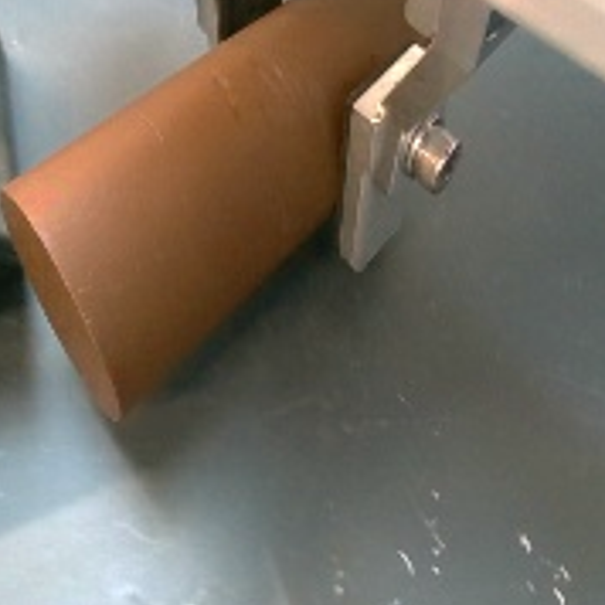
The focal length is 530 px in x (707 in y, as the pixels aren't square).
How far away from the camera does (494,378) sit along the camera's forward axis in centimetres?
14.1

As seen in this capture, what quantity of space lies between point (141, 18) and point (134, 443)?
0.131 m

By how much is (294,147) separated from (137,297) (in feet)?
0.132

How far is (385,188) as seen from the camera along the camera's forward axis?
113 millimetres

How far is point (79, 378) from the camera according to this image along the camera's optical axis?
5.14 inches

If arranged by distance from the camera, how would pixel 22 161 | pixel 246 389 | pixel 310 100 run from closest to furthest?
pixel 310 100, pixel 246 389, pixel 22 161

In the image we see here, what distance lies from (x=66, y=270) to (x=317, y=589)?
7.1 centimetres

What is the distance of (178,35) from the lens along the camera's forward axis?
195 millimetres

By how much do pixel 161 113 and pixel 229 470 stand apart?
0.204ft

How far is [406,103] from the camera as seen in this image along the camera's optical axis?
0.343ft

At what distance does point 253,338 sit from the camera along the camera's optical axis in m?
0.140

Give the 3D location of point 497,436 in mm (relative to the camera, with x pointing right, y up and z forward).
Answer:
(48, -25, 134)

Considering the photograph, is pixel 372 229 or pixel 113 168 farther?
pixel 372 229

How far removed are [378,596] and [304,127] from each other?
0.251 ft

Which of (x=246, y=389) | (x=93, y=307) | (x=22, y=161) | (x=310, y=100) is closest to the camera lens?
(x=93, y=307)

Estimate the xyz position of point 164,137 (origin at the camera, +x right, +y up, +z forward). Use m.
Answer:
(-0.027, 0.024, 0.101)

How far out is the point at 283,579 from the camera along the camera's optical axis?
0.115 meters

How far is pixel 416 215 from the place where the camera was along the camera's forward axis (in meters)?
0.164

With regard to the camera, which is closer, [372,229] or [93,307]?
[93,307]

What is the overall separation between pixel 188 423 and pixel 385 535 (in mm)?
50

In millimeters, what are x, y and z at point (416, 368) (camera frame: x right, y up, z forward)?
(30, -13, 140)

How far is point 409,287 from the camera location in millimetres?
152

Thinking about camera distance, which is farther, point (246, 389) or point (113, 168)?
point (246, 389)
